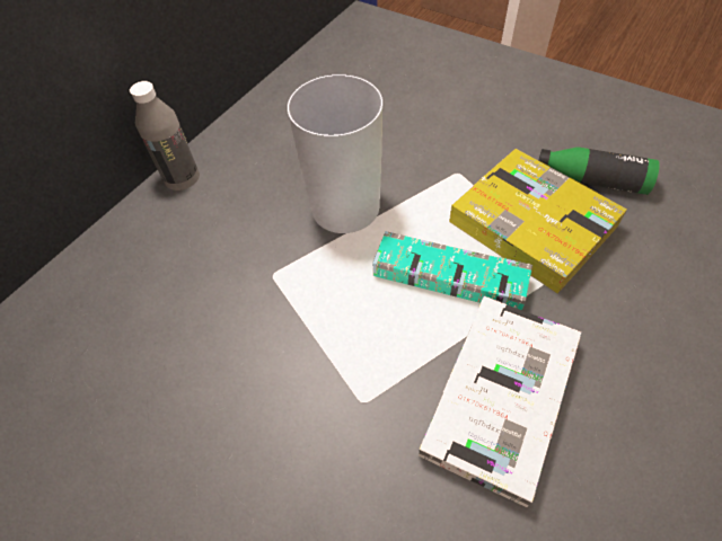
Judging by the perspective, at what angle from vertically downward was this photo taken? About 35°
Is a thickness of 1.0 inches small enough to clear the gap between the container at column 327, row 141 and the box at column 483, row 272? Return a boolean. True
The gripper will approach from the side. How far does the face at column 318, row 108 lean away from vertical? About 1°
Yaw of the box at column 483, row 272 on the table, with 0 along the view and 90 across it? About 68°
